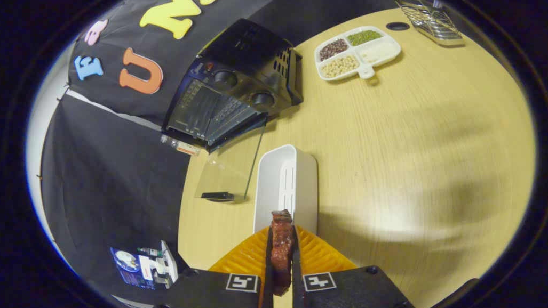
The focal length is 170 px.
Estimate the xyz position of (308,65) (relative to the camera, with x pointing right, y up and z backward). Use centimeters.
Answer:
(7.9, 24.1, -35.0)

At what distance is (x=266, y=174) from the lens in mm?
246

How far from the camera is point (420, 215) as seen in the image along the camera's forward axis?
0.349ft

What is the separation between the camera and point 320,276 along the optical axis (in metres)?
0.059

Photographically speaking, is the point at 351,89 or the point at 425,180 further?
the point at 351,89

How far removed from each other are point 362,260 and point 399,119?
19.1cm

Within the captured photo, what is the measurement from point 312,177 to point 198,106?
1.528ft

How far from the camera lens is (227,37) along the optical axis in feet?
0.723

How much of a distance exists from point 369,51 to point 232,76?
226mm

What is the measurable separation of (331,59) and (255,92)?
0.160 m

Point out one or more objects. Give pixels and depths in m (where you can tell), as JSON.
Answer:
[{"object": "wire rack", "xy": [430, 19]}, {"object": "white oblong tray", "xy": [286, 184], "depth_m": 0.247}, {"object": "white divided dish", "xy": [358, 52], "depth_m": 0.215}, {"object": "dark handle", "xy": [217, 196], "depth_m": 0.327}, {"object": "wooden table", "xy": [417, 142], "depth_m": 0.138}, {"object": "black toaster oven", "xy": [235, 88], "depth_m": 0.243}]

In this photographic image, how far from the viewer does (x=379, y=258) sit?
0.114 metres

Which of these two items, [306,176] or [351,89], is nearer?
[306,176]

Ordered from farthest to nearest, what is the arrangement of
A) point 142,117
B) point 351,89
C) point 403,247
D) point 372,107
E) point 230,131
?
point 142,117 → point 230,131 → point 351,89 → point 372,107 → point 403,247

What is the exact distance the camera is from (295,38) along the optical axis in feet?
1.507

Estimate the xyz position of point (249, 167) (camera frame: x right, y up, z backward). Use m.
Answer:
(-0.051, -0.031, -0.361)

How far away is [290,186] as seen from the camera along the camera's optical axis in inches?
9.46

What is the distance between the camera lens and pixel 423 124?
135mm
